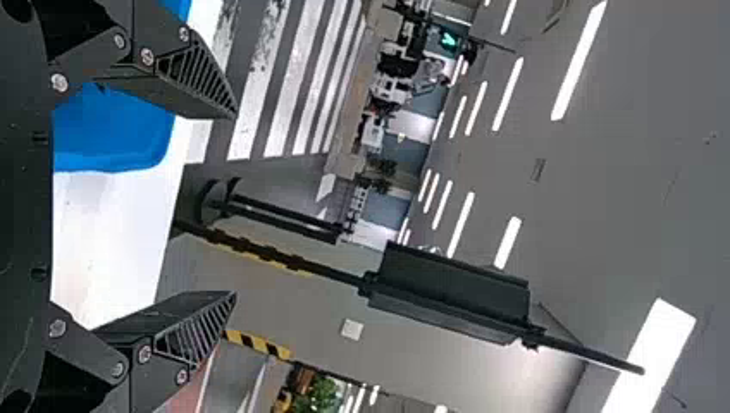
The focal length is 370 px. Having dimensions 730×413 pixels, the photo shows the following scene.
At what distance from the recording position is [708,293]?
1746 mm

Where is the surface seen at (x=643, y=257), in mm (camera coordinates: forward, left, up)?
(2219, -1667, -319)

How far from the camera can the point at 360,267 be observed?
2.602 m

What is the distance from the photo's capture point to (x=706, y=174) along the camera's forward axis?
1.960 metres

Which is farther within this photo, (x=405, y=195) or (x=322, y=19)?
(x=405, y=195)

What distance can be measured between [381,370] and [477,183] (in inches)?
174.18

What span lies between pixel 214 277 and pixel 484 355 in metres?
1.843

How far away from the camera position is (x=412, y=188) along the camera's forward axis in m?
12.345

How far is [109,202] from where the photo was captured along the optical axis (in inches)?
16.27

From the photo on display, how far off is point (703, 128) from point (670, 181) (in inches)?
12.88

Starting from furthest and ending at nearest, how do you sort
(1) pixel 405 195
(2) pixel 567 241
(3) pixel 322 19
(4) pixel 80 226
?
(1) pixel 405 195, (3) pixel 322 19, (2) pixel 567 241, (4) pixel 80 226

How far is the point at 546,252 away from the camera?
11.034 feet

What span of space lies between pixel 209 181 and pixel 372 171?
10086mm

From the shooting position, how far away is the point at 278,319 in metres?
2.476

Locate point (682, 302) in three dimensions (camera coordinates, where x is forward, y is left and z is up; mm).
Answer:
(1862, -1599, -494)

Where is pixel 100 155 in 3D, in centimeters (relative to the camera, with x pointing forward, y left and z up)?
(31.2, 22.4, 4.1)

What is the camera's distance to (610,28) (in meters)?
3.434

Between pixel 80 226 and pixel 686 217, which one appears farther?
pixel 686 217

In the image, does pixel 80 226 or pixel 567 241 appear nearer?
pixel 80 226

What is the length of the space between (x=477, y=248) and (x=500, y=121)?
88.16 inches

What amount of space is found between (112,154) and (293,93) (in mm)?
3223

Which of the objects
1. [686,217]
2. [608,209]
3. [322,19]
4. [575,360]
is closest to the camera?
[686,217]

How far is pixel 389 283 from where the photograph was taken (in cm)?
168.9
